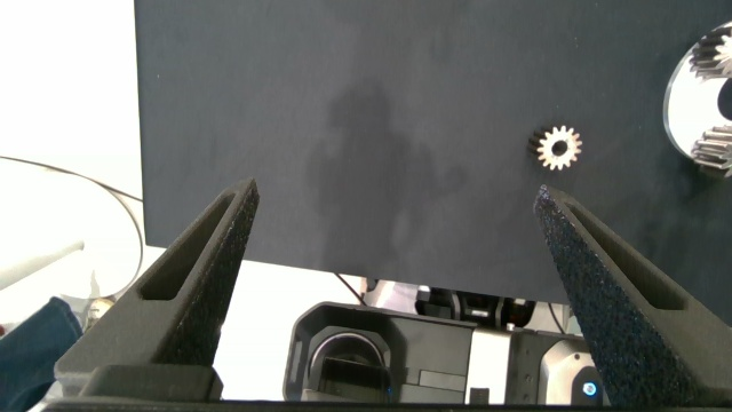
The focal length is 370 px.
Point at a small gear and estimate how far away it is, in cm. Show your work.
Location: (555, 143)
Edge pixels: (539, 154), (578, 141)
Size in pixels = √((578 − 539)² + (154 − 141)²) = 41 px
Actual size ≈ 3.8 cm
Depth = focal length × actual size / size in pixels = 370 × 3.8 / 41 = 34.3 cm
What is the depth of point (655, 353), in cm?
7.2
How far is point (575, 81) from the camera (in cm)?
35.5
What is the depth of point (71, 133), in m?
1.117
